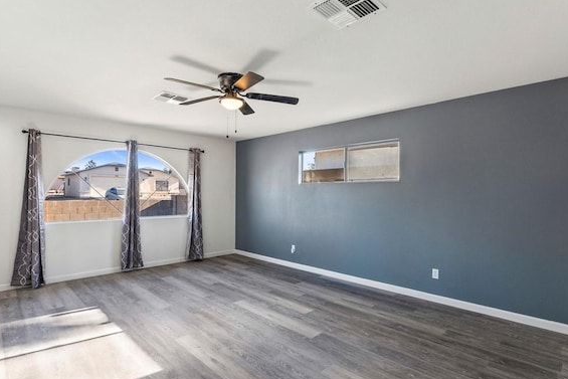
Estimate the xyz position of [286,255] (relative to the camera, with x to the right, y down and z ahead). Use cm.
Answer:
(4, 127, 572)

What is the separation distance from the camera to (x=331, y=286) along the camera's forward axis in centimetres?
447

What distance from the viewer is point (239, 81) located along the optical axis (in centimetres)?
272

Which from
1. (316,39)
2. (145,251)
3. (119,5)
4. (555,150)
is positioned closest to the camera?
(119,5)

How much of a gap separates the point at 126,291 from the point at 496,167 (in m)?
4.95

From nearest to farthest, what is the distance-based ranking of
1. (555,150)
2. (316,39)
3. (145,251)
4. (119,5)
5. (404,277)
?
1. (119,5)
2. (316,39)
3. (555,150)
4. (404,277)
5. (145,251)

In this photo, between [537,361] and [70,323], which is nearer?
[537,361]

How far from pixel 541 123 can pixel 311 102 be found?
97.6 inches

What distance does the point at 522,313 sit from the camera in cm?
320

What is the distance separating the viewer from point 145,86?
3.40 metres

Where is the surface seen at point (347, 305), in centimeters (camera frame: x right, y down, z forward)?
(78, 143, 369)

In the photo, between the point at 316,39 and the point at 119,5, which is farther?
the point at 316,39

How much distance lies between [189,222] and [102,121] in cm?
235

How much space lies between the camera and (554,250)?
3047mm

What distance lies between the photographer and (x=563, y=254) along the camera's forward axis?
9.84 ft

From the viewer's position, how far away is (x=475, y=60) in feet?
8.93

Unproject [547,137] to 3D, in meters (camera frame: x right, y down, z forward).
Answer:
(2.70, -0.53, 3.13)

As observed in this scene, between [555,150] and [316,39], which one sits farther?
[555,150]

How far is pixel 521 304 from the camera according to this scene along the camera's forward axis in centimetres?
321

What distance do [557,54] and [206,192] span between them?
5593mm

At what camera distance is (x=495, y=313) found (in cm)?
336

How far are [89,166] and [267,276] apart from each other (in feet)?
11.4

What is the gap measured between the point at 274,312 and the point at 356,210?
205cm
